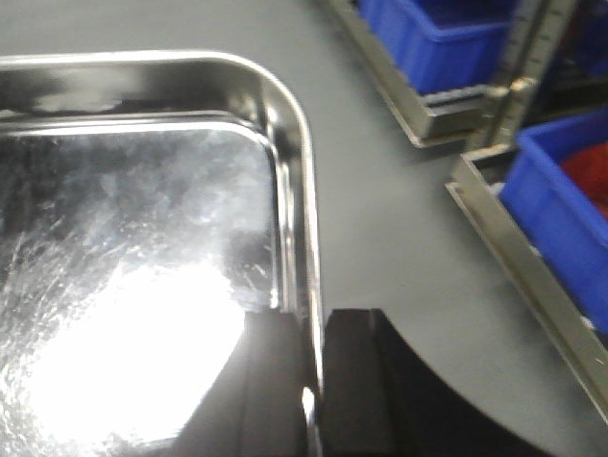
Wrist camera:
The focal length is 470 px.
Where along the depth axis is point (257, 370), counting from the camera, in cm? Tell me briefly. From the lens, point (257, 370) is about 9.6 cm away.
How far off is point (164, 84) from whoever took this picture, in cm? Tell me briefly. Point (164, 84) lies at roughly 18.2 cm from the camera.
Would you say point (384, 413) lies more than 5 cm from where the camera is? Yes.
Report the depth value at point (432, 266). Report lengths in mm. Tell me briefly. The distance from the camera to point (432, 266) is 1094 mm.
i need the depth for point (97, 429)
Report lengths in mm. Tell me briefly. The range from the camera to point (97, 429) is 142 mm.
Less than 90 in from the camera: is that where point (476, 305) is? Yes.
